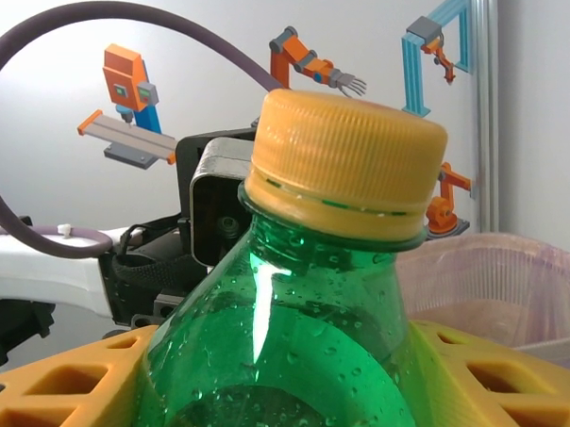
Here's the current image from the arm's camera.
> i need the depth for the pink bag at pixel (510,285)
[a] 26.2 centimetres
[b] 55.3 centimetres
[b]
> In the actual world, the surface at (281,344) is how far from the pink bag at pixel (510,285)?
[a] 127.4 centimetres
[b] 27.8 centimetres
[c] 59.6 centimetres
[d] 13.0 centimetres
[c]
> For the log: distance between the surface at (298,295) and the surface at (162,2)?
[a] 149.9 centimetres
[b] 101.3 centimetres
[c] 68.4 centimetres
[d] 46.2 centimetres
[c]
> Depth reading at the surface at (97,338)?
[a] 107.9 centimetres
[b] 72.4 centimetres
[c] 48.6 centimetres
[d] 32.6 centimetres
[b]
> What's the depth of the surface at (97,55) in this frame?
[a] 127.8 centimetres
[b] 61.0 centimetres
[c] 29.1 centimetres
[b]
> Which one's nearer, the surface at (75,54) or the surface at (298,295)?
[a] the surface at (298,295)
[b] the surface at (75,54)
[a]
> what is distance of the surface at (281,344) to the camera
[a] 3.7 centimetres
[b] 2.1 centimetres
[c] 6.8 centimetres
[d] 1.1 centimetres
[c]
